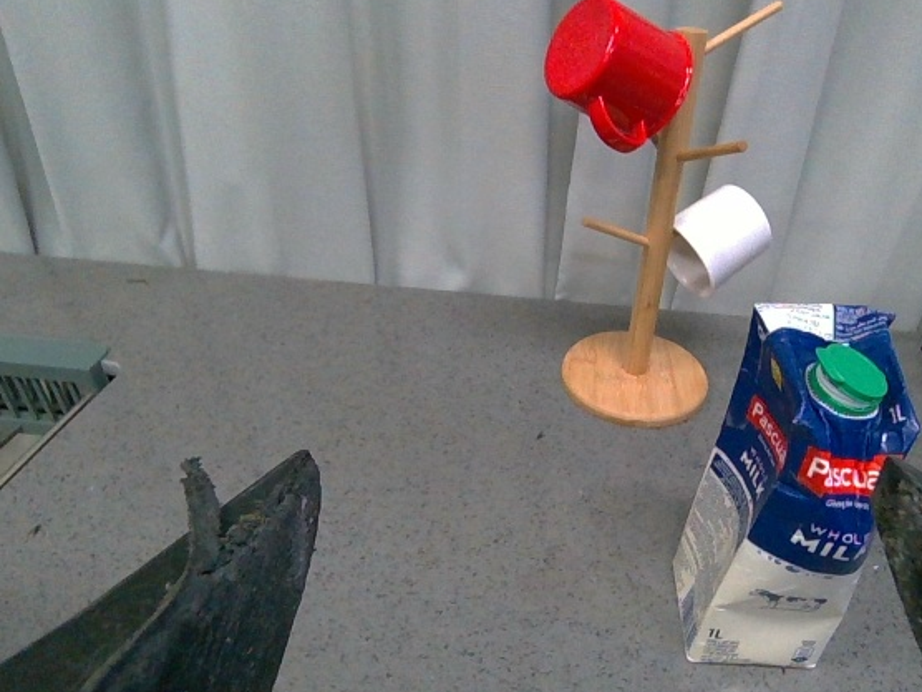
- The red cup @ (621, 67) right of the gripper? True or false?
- True
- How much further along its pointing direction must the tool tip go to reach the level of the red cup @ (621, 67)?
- Close to 0.352 metres.
